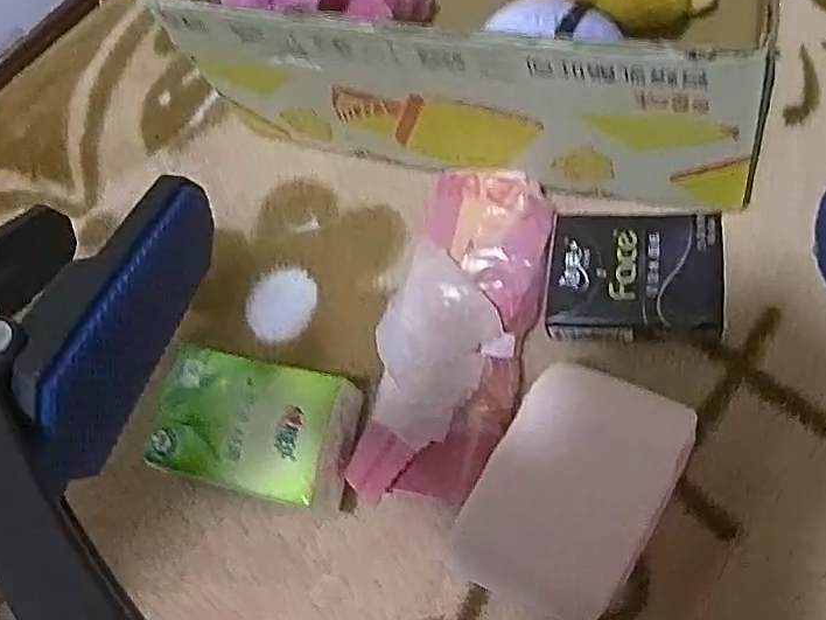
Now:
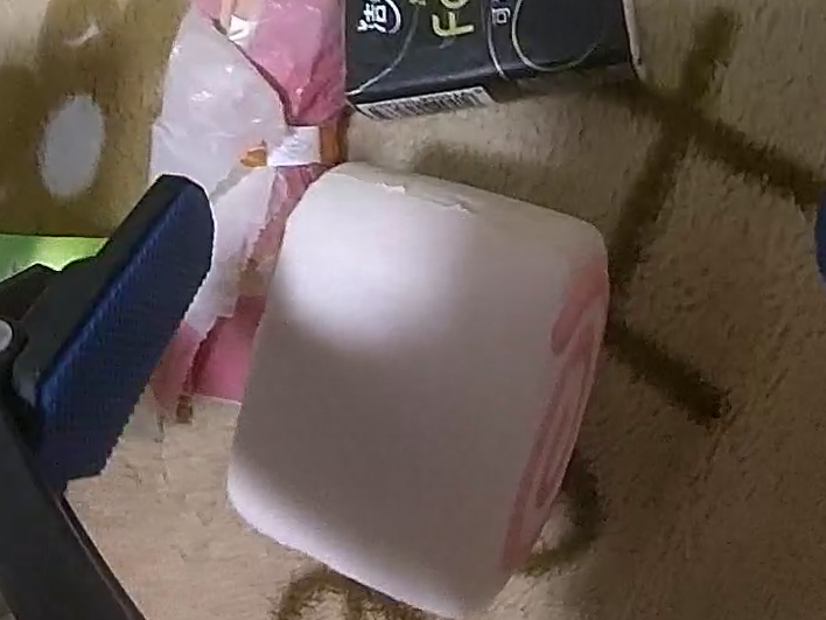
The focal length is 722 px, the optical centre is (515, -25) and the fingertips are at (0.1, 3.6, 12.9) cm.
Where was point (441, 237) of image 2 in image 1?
[622, 406]
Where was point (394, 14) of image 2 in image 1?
[584, 278]
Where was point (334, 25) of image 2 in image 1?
[539, 275]
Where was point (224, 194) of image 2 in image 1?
[448, 366]
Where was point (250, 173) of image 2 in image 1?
[468, 356]
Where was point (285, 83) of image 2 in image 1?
[502, 305]
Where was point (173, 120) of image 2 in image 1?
[415, 313]
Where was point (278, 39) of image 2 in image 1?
[500, 276]
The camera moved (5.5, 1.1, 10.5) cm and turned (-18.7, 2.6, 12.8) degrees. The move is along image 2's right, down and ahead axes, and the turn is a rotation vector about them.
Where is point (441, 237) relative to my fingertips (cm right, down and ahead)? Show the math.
Same point in image 1: (622, 406)
Lens distortion: too large to triangulate
Depth ≈ 10.9 cm
Right of the camera ≈ -1.2 cm
Down from the camera ≈ 4.2 cm
From the fingertips = (right, down, depth) - fingertips = (-1.2, 4.2, 10.9) - (0.1, 3.6, 12.9) = (-1.3, 0.6, -2.0) cm
Would the fingertips close on that exact spot? yes
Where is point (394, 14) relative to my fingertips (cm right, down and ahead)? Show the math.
Same point in image 1: (584, 278)
Lens distortion: too large to triangulate
Depth ≈ 15.9 cm
Right of the camera = (x - centre x) × depth / focal length = (394 - 515) × 15.9 / 722 = -2.7 cm
Down from the camera = (y - centre y) × depth / focal length = (14 - (-25)) × 15.9 / 722 = 0.9 cm
From the fingertips = (right, down, depth) - fingertips = (-2.7, 0.9, 15.9) - (0.1, 3.6, 12.9) = (-2.8, -2.7, 3.0) cm
Would the fingertips close on that exact spot? no
